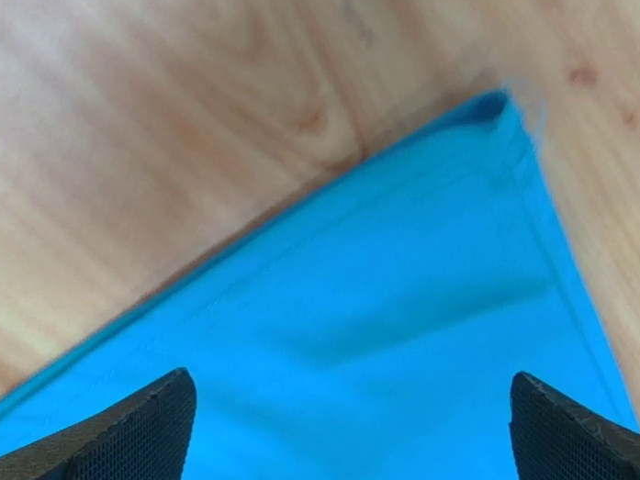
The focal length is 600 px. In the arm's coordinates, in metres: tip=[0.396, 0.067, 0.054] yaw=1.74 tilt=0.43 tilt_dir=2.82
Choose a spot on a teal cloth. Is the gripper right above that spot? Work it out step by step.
Teal cloth: pixel (355, 329)
Spot straight below the gripper: (321, 303)
Gap right in the picture ≈ 0.011 m
Gap up in the picture ≈ -0.011 m
Picture right, in the arm's axes = (cos(yaw), sin(yaw)) = (cos(1.74), sin(1.74)) = (-0.168, 0.986)
Picture up, in the arm's axes = (-sin(yaw), cos(yaw)) = (-0.986, -0.168)
Move = gap right × picture right + gap up × picture up = 0.011 × (-0.168, 0.986) + (-0.011) × (-0.986, -0.168) = (0.009, 0.013) m
Goal = tip + move = (0.396, 0.067) + (0.009, 0.013) = (0.405, 0.080) m
Distance to move = √(0.009² + 0.013²) = 0.016 m
Lined up (within 0.02 m)? 0.016 < 0.02, so yes
